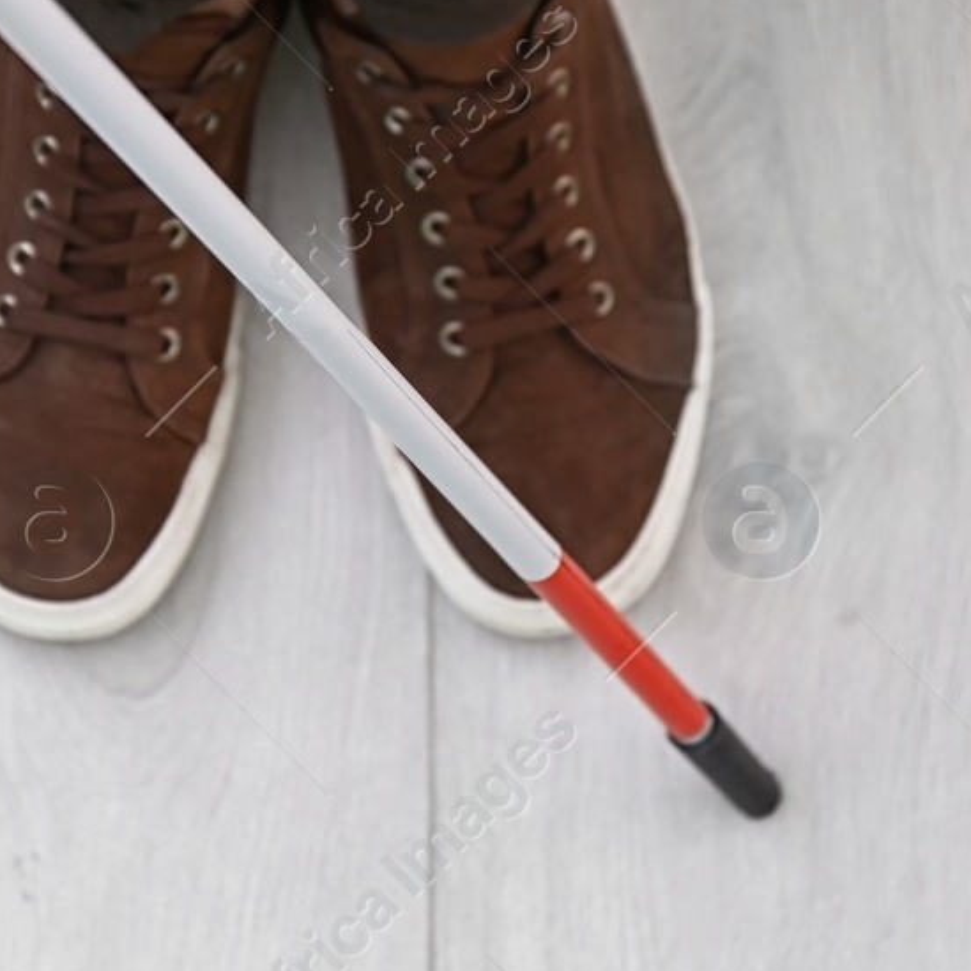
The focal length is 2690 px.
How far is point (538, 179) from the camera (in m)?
0.871
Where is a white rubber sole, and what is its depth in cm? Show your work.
Location: (648, 540)
Endpoints: (460, 612), (710, 296)
Apparent span = √((710 − 460)² + (612 − 296)²) = 403 px
Actual span ≈ 13.2 cm
Distance = focal length × actual span / apparent span = 2690 × 13.2 / 403 = 88.1 cm
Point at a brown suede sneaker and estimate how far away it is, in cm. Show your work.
Location: (68, 324)
Endpoints: (34, 635), (124, 59)
Apparent span = √((124 − 34)² + (635 − 59)²) = 583 px
Actual span ≈ 19.2 cm
Distance = focal length × actual span / apparent span = 2690 × 19.2 / 583 = 88.6 cm
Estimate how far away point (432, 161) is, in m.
0.866
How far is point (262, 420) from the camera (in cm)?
90.7
